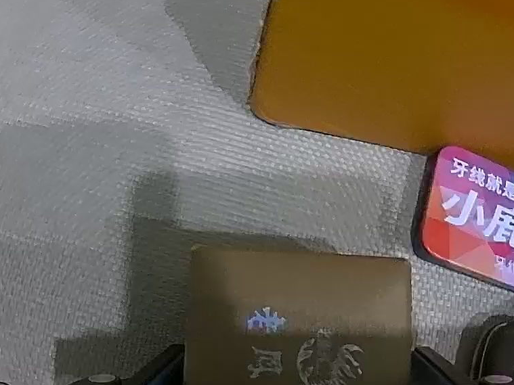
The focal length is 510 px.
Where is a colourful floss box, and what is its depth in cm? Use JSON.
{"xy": [489, 223], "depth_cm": 18.1}
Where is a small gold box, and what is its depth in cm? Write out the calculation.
Location: (297, 342)
Edges: (185, 359), (408, 368)
Apparent size = √((408 - 185)² + (368 - 359)²) = 223 px
Actual size ≈ 5.9 cm
Depth = focal length · actual size / apparent size = 510 · 5.9 / 223 = 13.5 cm
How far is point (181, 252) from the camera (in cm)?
17.6
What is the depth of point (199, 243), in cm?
17.7
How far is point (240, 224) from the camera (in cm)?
18.2
